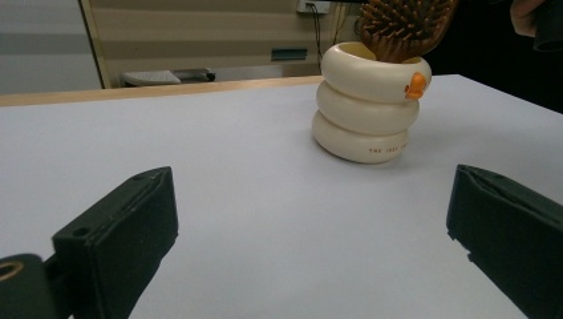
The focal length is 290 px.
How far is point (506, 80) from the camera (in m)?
0.843
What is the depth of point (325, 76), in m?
0.272
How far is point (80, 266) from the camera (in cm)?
5.6
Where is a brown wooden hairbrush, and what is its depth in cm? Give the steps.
Position in the image: (405, 24)
Endpoints: (361, 31), (445, 31)
Apparent size = 445 − 361 = 84 px
True size ≈ 7.4 cm
Distance = focal length × true size / apparent size = 290 × 7.4 / 84 = 25.5 cm
